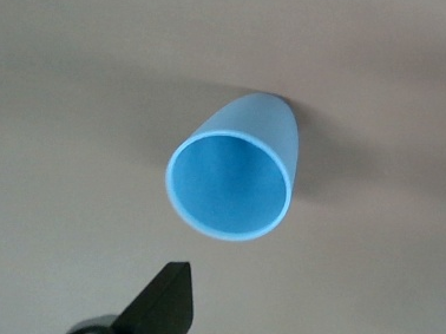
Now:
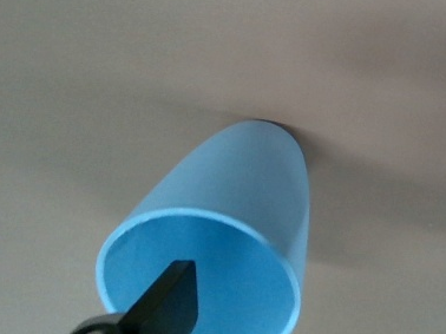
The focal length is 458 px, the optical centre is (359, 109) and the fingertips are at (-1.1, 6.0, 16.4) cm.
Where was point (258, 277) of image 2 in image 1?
[267, 183]
